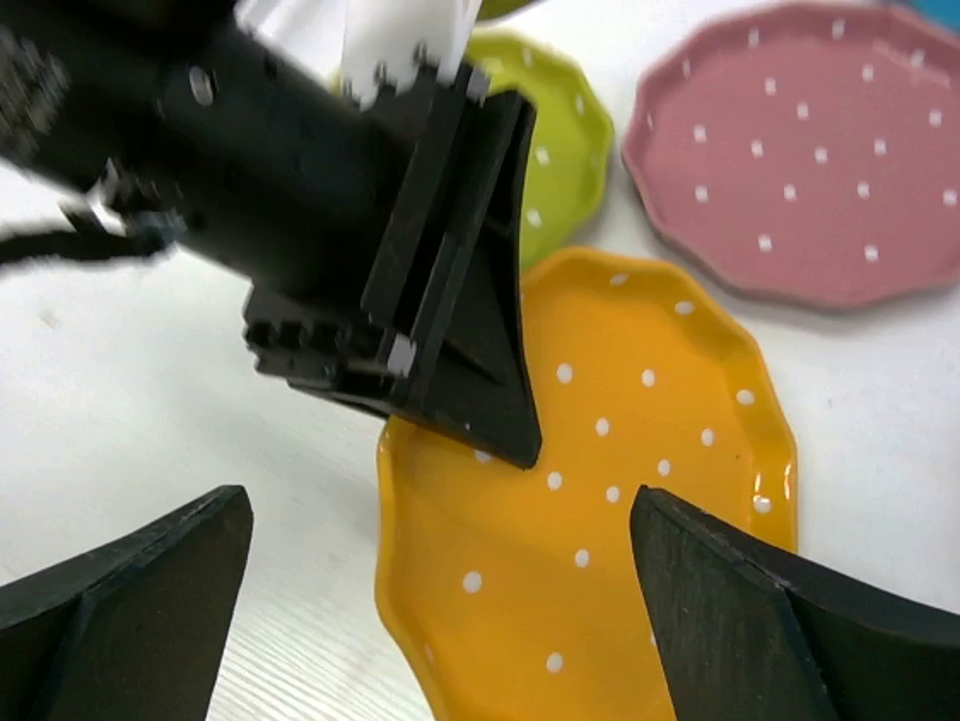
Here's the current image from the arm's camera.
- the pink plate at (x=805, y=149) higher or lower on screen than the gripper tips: higher
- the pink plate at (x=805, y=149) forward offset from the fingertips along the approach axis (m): 0.257
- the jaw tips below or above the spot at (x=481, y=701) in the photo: above
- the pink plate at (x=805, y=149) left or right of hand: right
